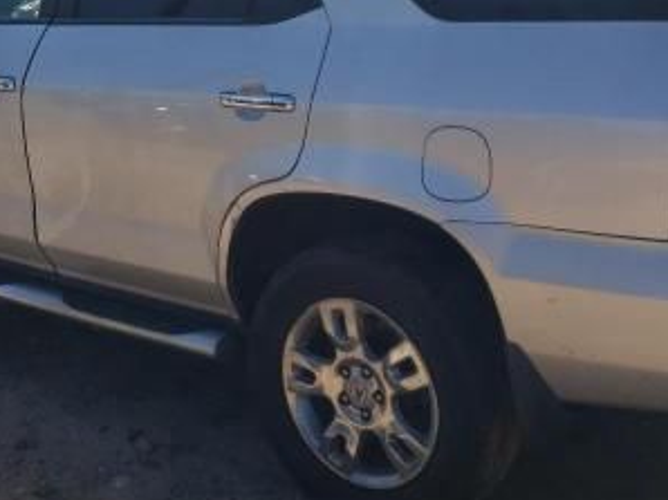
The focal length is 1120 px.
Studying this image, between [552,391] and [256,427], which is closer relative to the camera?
[552,391]

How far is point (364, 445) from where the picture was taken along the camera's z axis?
3135 mm

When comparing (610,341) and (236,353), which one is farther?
(236,353)

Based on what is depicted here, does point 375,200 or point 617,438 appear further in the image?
point 617,438

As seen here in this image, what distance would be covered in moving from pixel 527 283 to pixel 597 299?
164 mm

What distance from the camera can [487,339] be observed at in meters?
2.83

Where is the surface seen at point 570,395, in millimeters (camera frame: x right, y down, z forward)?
(564, 344, 2708)

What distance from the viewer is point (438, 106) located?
2.65 m

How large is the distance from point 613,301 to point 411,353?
1.95 feet

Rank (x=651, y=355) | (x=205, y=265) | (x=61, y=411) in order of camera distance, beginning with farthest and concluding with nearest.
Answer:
1. (x=61, y=411)
2. (x=205, y=265)
3. (x=651, y=355)

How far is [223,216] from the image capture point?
3.15 meters

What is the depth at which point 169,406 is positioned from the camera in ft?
13.0

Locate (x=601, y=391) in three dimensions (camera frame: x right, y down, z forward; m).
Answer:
(0.63, 0.33, 2.65)

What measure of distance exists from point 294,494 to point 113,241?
3.08ft

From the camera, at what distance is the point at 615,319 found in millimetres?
2519

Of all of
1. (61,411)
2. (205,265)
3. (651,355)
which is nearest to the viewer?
(651,355)

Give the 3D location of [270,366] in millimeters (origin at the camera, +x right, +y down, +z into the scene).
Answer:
(-178, 323, 3189)

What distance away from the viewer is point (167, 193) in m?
3.27

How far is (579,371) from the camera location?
264 cm

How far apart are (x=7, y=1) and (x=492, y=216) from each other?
2129mm

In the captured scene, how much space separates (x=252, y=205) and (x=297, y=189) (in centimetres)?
20

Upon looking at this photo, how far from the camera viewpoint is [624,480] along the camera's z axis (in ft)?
11.1

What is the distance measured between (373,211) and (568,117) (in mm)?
636
